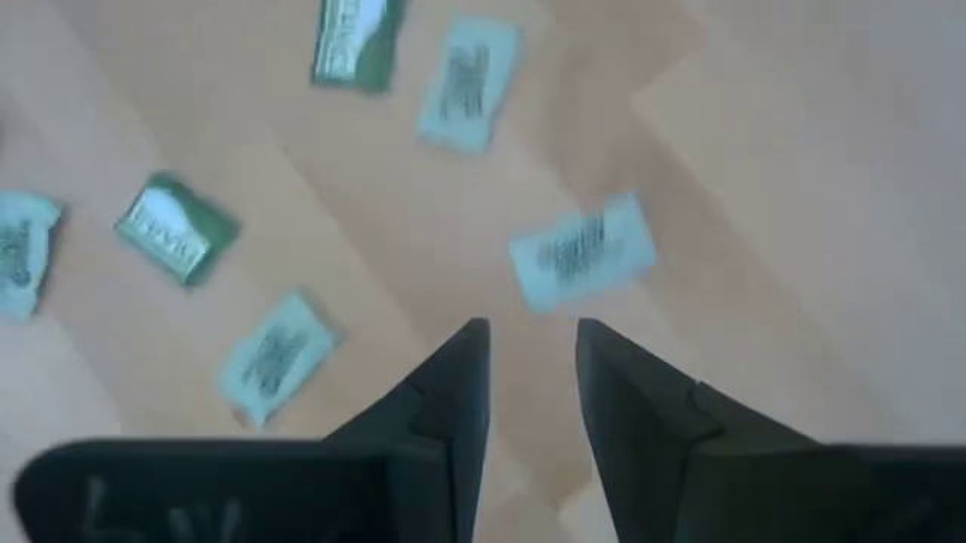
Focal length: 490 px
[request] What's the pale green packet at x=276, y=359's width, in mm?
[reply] Around 33 millimeters.
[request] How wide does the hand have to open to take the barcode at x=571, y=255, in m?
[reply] Around 0.02 meters.
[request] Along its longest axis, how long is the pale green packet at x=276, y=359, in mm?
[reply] Around 57 millimeters.
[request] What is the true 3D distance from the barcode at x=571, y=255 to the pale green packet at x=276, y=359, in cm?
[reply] Around 14 centimeters.
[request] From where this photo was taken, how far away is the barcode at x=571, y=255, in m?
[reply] Around 0.22 meters.
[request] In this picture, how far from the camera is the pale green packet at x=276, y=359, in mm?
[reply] Around 228 millimeters.
